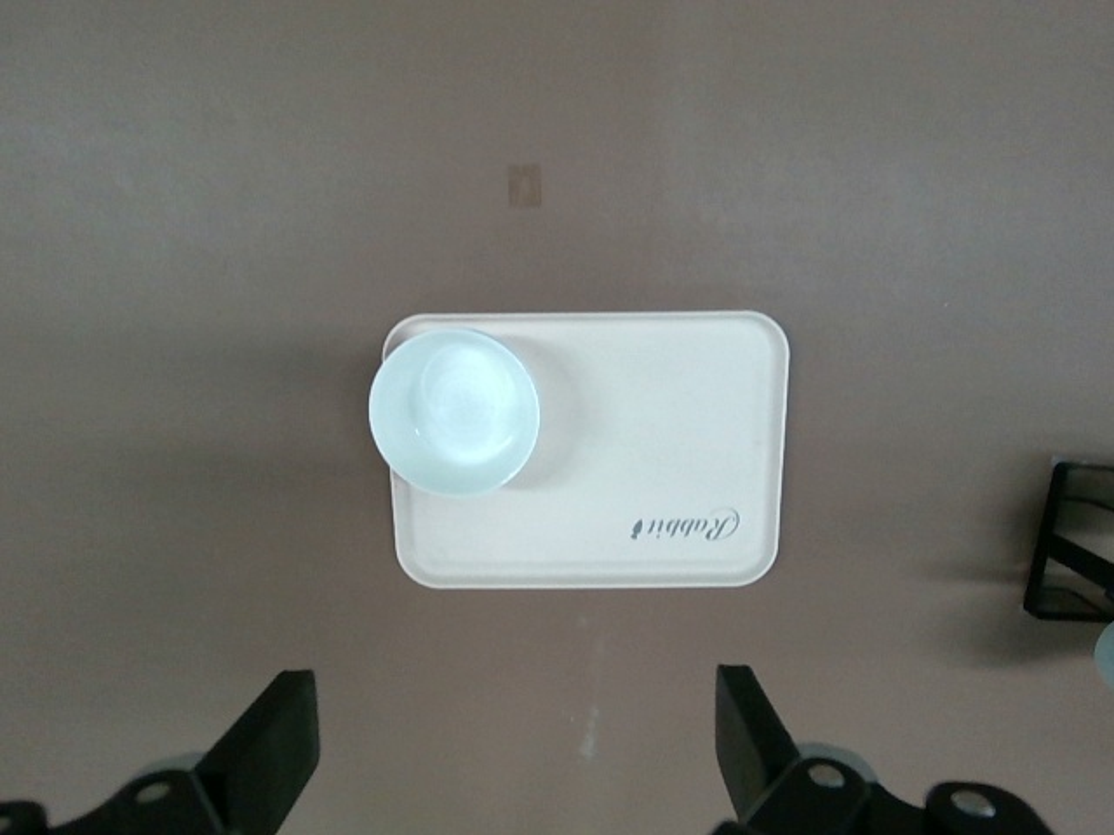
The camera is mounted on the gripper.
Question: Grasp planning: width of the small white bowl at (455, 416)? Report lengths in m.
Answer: 0.117

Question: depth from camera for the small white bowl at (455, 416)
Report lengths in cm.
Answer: 51.3

